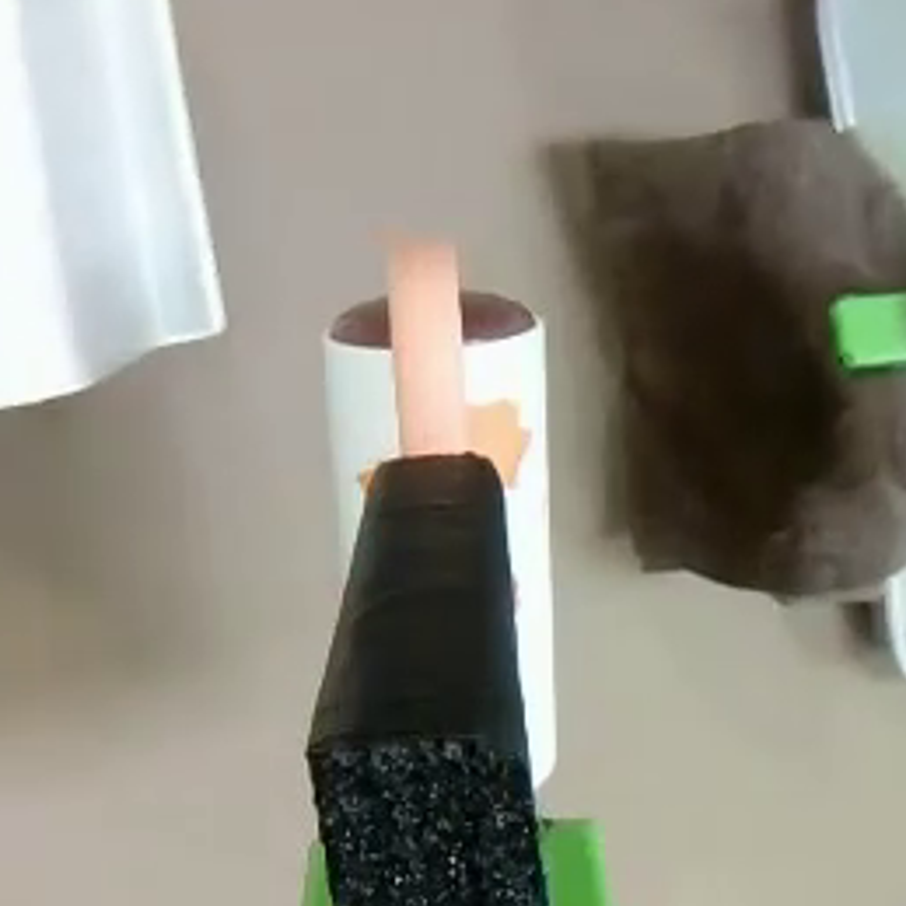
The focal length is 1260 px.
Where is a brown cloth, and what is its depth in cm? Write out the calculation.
Position in the image: (781, 473)
Edges: (730, 130), (796, 597)
Apparent size = √((796 − 730)² + (597 − 130)²) = 472 px
Physical size ≈ 15.6 cm
Distance from the camera = focal length × physical size ÷ apparent size = 1260 × 15.6 ÷ 472 = 41.6 cm
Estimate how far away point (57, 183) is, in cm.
25.6
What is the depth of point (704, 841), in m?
0.53
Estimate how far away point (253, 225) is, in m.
0.37
